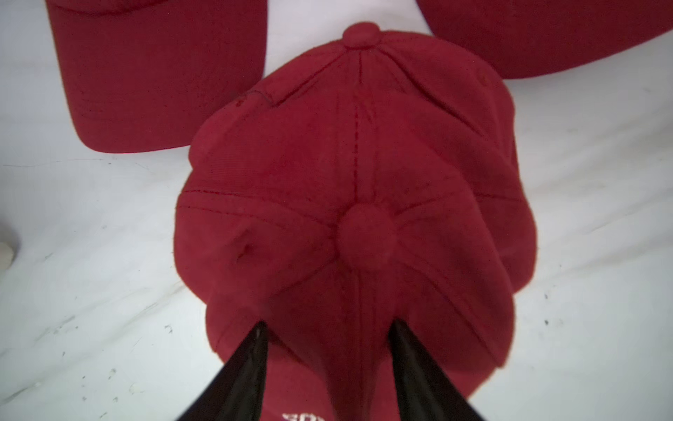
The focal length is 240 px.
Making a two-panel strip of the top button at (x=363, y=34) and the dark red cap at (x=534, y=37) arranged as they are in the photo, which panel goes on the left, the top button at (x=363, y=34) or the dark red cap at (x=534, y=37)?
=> the top button
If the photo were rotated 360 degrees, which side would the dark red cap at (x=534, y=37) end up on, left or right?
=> right
